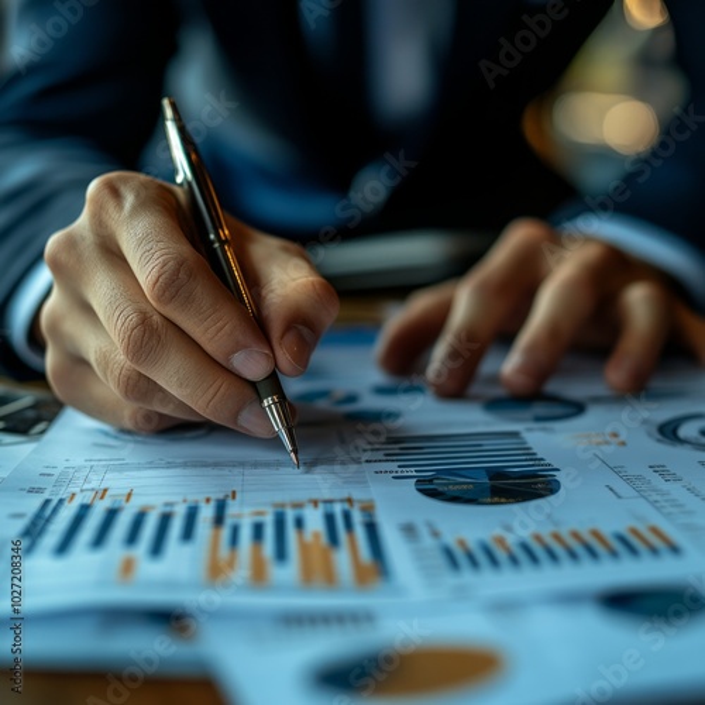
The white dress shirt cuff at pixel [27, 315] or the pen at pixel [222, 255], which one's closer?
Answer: pen
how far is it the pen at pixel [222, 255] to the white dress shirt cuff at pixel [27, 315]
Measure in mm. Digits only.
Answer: 111
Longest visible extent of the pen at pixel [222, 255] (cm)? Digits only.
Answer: 13.2
